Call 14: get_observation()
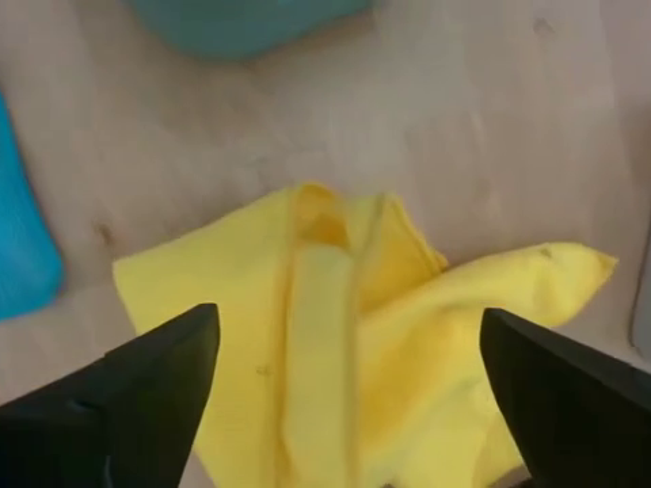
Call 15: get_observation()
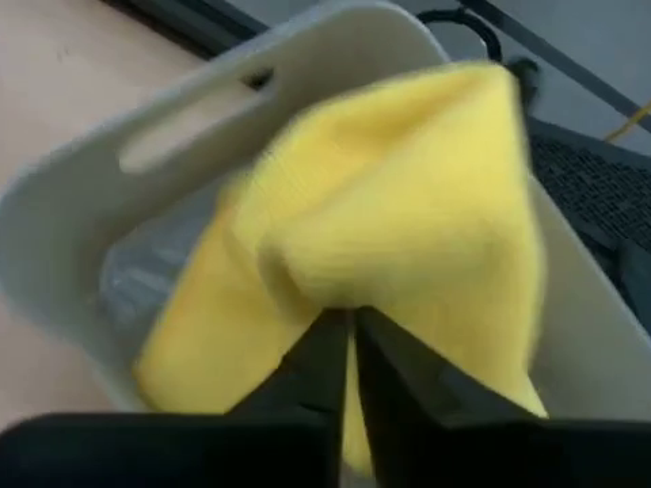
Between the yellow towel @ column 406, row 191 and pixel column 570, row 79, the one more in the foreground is the yellow towel @ column 406, row 191.
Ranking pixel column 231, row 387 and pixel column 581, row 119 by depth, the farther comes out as pixel column 581, row 119.
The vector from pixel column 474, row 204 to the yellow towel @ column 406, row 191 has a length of 0.8 inches.
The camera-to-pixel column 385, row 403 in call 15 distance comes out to 3.1 inches.
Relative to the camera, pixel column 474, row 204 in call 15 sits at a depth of 4.4 inches.
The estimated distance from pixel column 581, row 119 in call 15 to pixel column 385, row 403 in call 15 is 67.1 inches.
